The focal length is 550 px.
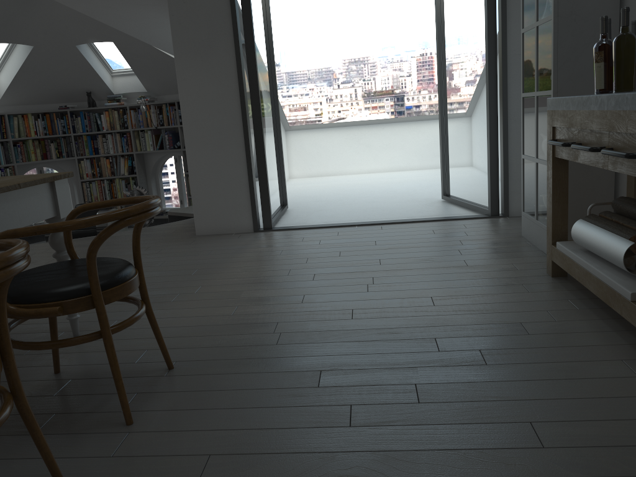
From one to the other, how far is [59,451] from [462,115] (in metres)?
21.4

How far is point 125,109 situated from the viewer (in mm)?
9081

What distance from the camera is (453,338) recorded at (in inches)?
91.6

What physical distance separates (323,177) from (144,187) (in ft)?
10.6

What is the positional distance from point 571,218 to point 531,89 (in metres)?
15.4

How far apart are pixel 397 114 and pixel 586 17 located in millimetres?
17968

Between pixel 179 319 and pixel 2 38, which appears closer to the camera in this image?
pixel 179 319

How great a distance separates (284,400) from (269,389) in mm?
106

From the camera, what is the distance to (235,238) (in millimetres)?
4630

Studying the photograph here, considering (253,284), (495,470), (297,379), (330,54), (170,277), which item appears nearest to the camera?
(495,470)

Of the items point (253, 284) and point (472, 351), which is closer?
point (472, 351)

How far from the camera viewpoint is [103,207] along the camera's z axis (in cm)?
218

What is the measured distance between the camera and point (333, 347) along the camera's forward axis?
2.34 meters

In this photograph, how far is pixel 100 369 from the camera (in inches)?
90.6

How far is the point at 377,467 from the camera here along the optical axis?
60.3 inches

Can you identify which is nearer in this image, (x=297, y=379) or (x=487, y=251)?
(x=297, y=379)

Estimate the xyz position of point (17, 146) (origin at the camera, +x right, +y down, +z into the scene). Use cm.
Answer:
(-466, -118, 855)

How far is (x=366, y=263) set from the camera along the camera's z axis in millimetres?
3570

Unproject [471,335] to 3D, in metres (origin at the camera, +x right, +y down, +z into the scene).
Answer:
(0.65, 0.48, 2.34)

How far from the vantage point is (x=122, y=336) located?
8.71 feet

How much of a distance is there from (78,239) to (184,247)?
4.42 feet

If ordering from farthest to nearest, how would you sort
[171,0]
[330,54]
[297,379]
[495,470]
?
[330,54]
[171,0]
[297,379]
[495,470]

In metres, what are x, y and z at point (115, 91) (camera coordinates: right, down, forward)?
(-3.39, -2.18, 9.21)
